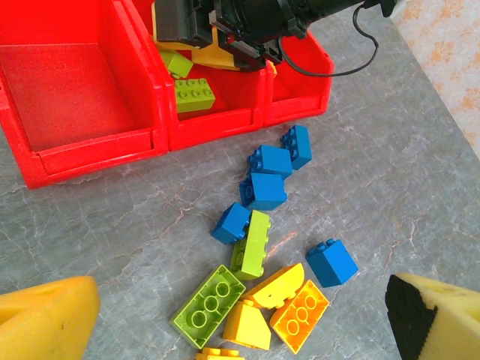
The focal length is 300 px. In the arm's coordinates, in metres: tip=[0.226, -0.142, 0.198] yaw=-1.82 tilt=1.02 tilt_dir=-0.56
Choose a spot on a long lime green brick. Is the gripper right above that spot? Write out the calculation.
Long lime green brick: at (249, 250)
Going straight down, the gripper lands at: (142, 320)
Offset right in the picture ≈ 0.084 m
Offset up in the picture ≈ 0.060 m
Picture right, in the arm's axes = (cos(yaw), sin(yaw)) = (cos(-1.82), sin(-1.82)) = (-0.247, -0.969)
Picture up, in the arm's axes = (-sin(yaw), cos(yaw)) = (0.969, -0.247)
Move = offset right · picture right + offset up · picture up = 0.084 · (-0.247, -0.969) + 0.060 · (0.969, -0.247) = (0.037, -0.096) m
New position = tip + move = (0.226, -0.142) + (0.037, -0.096) = (0.263, -0.238) m
Length of the move = √(0.037² + (-0.096)²) = 0.103 m
Lined up (within 0.02 m)? 0.103 ≥ 0.02, so no
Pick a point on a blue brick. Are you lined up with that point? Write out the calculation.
Blue brick: at (262, 193)
Going straight down, the gripper lands at: (142, 320)
Offset right in the picture ≈ 0.101 m
Offset up in the picture ≈ 0.122 m
Picture right, in the arm's axes = (cos(yaw), sin(yaw)) = (cos(-1.82), sin(-1.82)) = (-0.247, -0.969)
Picture up, in the arm's axes = (-sin(yaw), cos(yaw)) = (0.969, -0.247)
Move = offset right · picture right + offset up · picture up = 0.101 · (-0.247, -0.969) + 0.122 · (0.969, -0.247) = (0.093, -0.128) m
New position = tip + move = (0.226, -0.142) + (0.093, -0.128) = (0.319, -0.270) m
Length of the move = √(0.093² + (-0.128)²) = 0.158 m
Lined up (within 0.02 m)? 0.158 ≥ 0.02, so no
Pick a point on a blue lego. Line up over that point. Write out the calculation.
Blue lego: at (331, 262)
Going straight down, the gripper lands at: (142, 320)
Offset right in the picture ≈ 0.179 m
Offset up in the picture ≈ 0.057 m
Picture right, in the arm's axes = (cos(yaw), sin(yaw)) = (cos(-1.82), sin(-1.82)) = (-0.247, -0.969)
Picture up, in the arm's axes = (-sin(yaw), cos(yaw)) = (0.969, -0.247)
Move = offset right · picture right + offset up · picture up = 0.179 · (-0.247, -0.969) + 0.057 · (0.969, -0.247) = (0.011, -0.188) m
New position = tip + move = (0.226, -0.142) + (0.011, -0.188) = (0.237, -0.330) m
Length of the move = √(0.011² + (-0.188)²) = 0.188 m
Lined up before moving (within 0.02 m)? 0.188 ≥ 0.02, so no
